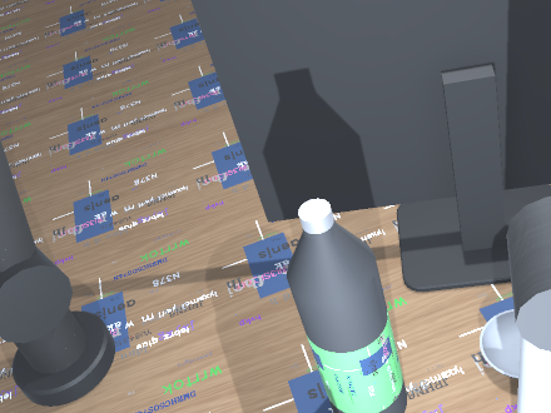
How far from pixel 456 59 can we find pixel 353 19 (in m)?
0.125

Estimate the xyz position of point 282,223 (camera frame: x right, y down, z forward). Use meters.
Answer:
(0.011, 0.025, 1.147)

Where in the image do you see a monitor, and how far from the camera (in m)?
[486,70], 0.831 m

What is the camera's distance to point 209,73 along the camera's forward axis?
1.514 m

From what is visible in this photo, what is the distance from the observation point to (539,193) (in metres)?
1.052

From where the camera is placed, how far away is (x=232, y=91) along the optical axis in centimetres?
88.6

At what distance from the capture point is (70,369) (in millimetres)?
992

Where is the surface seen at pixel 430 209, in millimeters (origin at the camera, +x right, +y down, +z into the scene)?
(219, 4, 1080)

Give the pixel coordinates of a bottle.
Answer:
(347, 322)

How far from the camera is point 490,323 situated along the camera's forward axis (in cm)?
90.5

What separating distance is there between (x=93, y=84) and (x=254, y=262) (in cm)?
69.3

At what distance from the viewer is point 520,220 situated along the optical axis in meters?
0.461

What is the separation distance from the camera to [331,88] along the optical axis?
2.871 ft

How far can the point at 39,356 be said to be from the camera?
0.969 meters

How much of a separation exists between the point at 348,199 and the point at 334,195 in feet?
0.063
